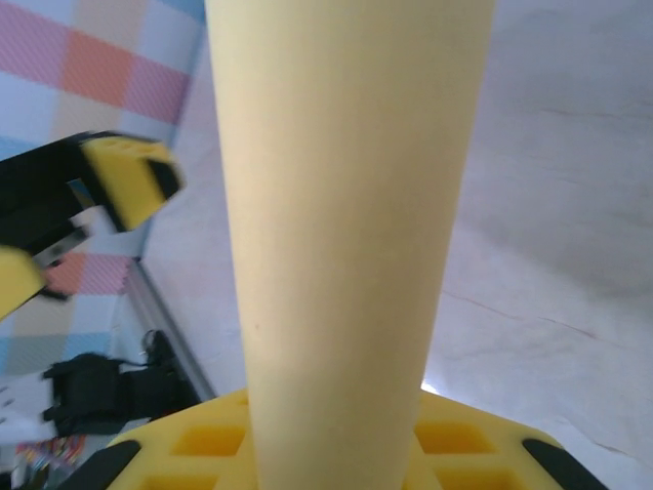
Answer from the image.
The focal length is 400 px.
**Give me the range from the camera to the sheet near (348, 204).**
1.8 in

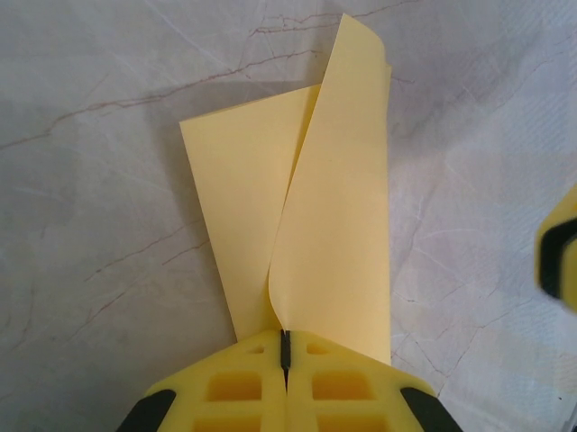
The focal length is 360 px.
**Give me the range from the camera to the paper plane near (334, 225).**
4.0 in

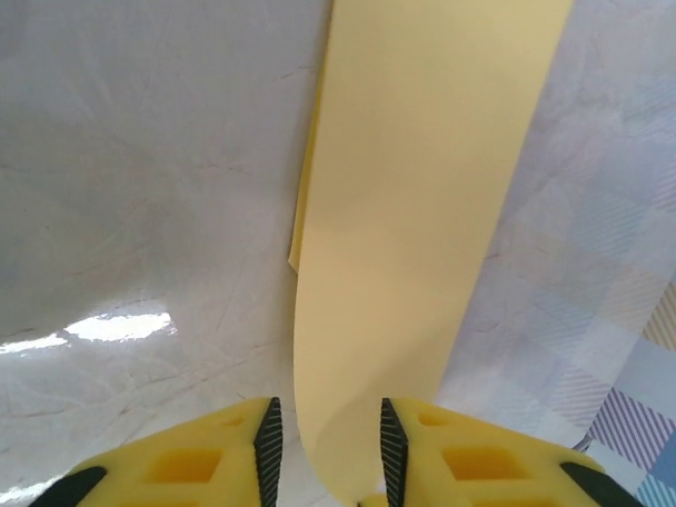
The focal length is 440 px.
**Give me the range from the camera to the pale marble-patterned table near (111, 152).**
3.4 in

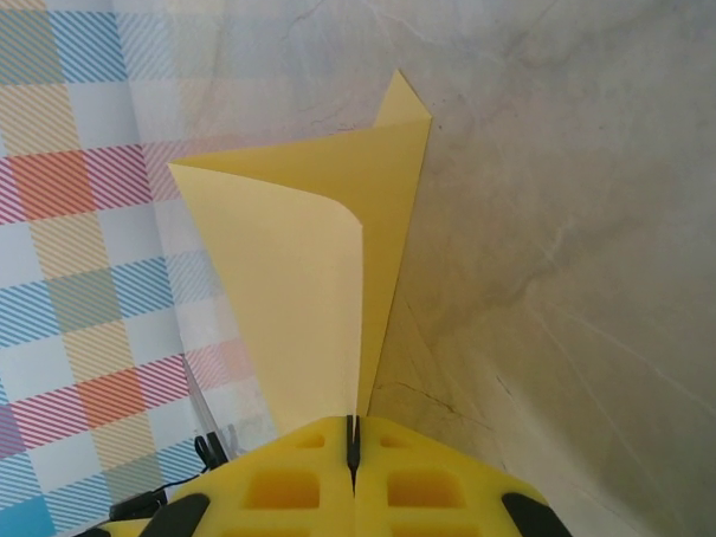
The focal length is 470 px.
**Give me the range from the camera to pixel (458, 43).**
3.5 in

